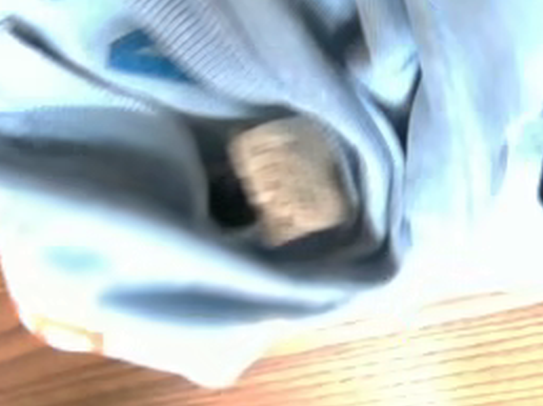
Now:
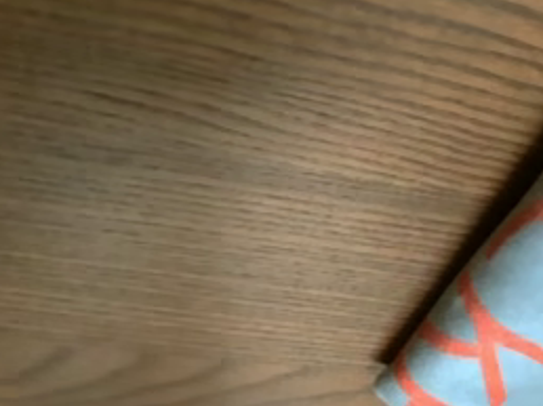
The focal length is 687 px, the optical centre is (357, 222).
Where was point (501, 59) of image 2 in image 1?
out of view
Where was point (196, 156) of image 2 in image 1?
out of view
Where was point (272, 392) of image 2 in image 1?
out of view
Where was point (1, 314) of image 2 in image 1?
out of view
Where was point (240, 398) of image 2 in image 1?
out of view
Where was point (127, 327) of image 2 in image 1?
out of view
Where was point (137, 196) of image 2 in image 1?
out of view
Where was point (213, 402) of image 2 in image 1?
out of view
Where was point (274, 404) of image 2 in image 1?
out of view
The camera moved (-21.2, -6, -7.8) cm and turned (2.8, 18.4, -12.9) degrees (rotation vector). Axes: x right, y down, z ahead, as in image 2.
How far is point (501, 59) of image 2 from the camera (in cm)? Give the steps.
In image 1: out of view, so can't triangulate
Depth ≈ 21.5 cm
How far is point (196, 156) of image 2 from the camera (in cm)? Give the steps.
In image 1: out of view, so can't triangulate
Depth ≈ 22.0 cm
